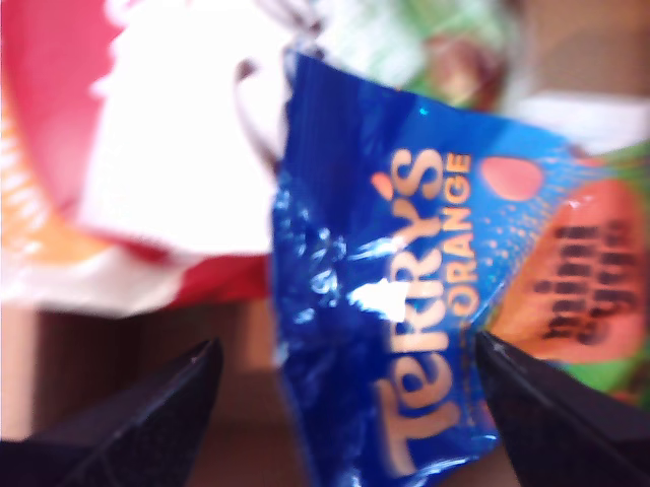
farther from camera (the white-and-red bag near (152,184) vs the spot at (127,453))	white-and-red bag near (152,184)
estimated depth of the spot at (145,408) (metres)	0.092
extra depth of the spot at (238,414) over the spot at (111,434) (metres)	0.094
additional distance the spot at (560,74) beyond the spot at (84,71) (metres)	0.081
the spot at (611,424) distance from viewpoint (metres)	0.081
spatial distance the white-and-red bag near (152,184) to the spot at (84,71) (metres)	0.031
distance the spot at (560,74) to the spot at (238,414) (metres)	0.188
